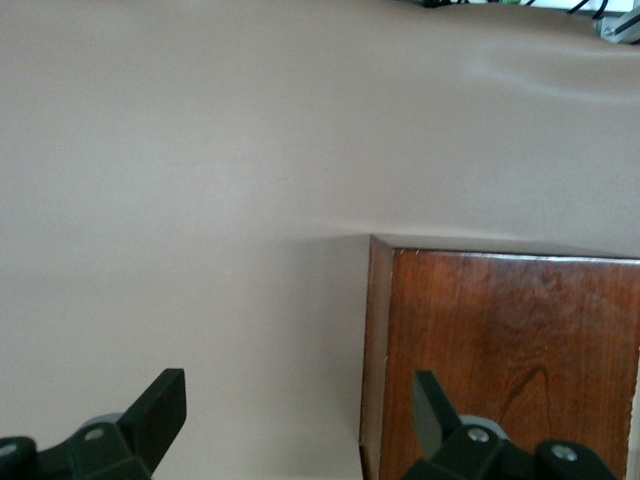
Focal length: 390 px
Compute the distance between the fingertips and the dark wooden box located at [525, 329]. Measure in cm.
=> 31.2 cm
